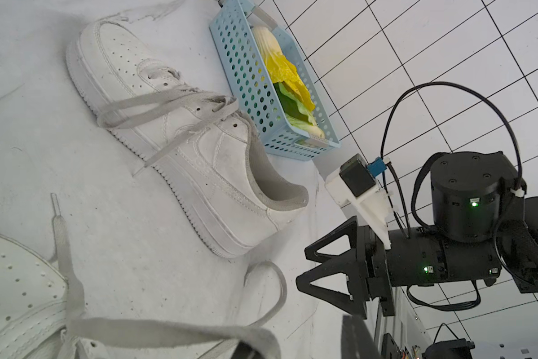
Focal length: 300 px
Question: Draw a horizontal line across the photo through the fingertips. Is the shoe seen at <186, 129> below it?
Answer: no

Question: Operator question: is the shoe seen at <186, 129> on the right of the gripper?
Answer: no

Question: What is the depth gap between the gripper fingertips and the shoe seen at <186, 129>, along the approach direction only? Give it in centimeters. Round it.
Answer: about 21 cm

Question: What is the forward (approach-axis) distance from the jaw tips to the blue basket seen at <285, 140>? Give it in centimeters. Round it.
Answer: about 39 cm

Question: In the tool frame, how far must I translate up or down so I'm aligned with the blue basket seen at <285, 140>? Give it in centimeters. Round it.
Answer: down 10 cm

